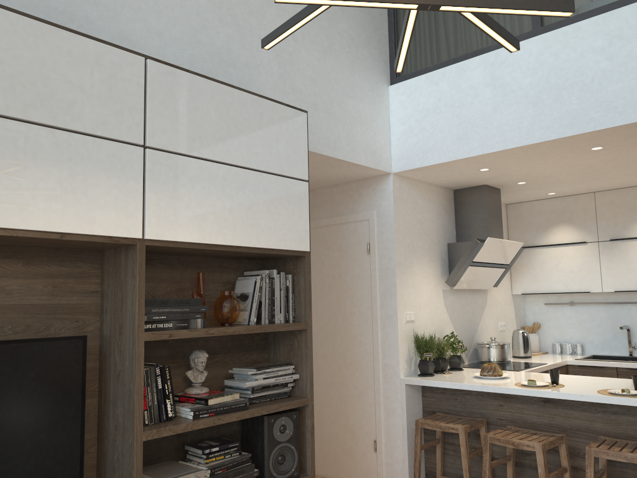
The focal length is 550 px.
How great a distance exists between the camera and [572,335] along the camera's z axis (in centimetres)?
557

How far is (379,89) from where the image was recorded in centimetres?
426

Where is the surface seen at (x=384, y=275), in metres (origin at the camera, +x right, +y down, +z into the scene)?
(0.51, 0.28, 4.25)

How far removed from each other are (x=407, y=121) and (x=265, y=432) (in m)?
2.54

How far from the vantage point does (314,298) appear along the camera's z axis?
4727 millimetres

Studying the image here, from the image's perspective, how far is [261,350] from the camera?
10.2 ft

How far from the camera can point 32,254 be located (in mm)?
2254

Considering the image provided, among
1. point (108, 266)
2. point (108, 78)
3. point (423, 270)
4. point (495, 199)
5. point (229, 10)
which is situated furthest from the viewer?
point (495, 199)

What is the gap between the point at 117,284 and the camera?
7.72ft

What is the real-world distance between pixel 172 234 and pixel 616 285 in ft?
14.1

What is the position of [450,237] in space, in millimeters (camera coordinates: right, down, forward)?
(1156, -14, 4848)

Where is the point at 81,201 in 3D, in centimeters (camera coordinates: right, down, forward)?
(-89, -14, 208)

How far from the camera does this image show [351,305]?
14.6 ft

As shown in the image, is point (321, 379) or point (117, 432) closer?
point (117, 432)

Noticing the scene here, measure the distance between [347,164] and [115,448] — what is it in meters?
2.42

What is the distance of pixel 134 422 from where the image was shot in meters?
2.18

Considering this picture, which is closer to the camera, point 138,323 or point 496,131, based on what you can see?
point 138,323

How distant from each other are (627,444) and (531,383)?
24.3 inches

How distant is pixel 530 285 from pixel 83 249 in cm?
449

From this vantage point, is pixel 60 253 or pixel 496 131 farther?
pixel 496 131

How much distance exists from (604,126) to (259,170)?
2.06 m

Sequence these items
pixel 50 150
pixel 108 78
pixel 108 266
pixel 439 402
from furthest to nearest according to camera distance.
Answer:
pixel 439 402
pixel 108 266
pixel 108 78
pixel 50 150

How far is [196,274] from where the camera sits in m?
2.83
